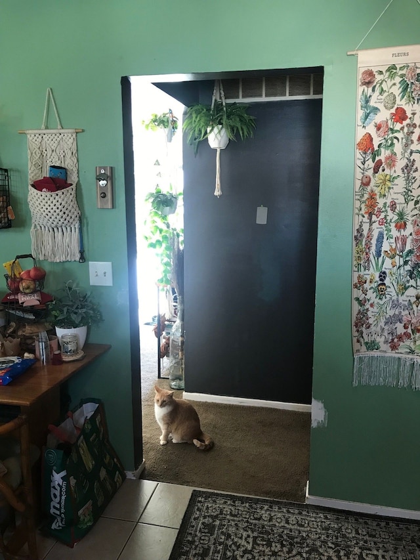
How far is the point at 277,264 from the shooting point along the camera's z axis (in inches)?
120

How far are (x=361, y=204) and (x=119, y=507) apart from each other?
1.81m

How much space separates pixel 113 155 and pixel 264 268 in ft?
4.41

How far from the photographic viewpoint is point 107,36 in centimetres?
207

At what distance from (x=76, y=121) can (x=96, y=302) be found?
0.89 m

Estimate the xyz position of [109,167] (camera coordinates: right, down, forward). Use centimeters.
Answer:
(-48, -54, 217)

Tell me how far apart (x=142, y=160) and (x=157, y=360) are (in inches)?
78.3

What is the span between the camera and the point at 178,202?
3775mm

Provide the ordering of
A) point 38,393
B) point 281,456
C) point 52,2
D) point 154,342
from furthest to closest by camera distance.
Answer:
point 154,342 → point 281,456 → point 52,2 → point 38,393

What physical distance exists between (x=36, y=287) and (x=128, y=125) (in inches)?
36.0

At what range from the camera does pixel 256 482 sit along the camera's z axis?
7.91 feet

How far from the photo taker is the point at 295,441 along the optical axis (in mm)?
2820

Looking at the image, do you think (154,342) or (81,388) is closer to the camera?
(81,388)

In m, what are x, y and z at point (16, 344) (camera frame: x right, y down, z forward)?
(-0.91, 0.31, 2.12)

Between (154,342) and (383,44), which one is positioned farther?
(154,342)

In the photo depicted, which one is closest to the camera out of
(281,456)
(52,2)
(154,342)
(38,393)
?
(38,393)

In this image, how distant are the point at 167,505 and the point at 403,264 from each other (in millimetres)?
1587

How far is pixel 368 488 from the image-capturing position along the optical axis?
84.1 inches

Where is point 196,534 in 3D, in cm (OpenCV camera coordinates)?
(-6, 113, 201)

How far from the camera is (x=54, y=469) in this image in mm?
1889

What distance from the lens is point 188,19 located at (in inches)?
77.3

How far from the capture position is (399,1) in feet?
5.82

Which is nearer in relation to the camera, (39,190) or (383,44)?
(383,44)
